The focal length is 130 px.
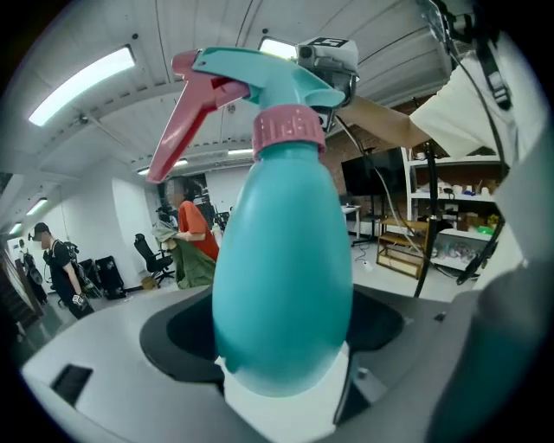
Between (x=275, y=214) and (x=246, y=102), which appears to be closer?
(x=275, y=214)

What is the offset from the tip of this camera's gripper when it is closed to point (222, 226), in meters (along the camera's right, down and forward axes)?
(-0.776, 0.010, 1.718)

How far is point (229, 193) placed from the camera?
4608 mm

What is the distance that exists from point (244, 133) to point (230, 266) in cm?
364.3

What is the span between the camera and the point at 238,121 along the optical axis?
2326mm

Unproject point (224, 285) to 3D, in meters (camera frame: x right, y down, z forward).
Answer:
(-0.026, 0.033, 0.060)

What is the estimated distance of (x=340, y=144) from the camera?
263.1 centimetres

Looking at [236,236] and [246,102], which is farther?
[246,102]

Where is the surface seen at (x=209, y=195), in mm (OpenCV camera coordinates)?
(-2376, -976, 4392)

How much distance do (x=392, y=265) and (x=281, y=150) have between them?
7.976 feet

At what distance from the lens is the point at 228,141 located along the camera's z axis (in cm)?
305.8

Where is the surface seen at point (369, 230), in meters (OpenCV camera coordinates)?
(2.137, 0.198, 2.604)

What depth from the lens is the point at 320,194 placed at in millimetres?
66

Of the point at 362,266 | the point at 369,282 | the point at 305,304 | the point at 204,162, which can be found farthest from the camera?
the point at 204,162

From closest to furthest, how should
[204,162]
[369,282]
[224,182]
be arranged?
[369,282] < [204,162] < [224,182]

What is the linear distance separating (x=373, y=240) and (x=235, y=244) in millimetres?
3272

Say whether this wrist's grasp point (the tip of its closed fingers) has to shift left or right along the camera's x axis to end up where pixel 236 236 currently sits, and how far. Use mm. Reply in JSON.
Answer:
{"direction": "left", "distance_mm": 27}

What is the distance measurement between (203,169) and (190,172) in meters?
0.458

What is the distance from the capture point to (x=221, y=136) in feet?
8.903

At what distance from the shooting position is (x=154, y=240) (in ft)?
8.636

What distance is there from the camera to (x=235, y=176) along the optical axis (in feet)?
15.238

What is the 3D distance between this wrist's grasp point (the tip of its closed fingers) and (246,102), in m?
2.812

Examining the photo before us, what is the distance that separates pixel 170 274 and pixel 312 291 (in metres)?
3.573

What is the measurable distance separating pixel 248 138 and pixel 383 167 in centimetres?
318.7

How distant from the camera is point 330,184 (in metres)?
0.073

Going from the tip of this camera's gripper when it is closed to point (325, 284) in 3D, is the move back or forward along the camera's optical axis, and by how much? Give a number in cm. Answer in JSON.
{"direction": "back", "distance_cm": 5.3}

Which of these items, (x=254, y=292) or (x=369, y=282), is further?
(x=369, y=282)
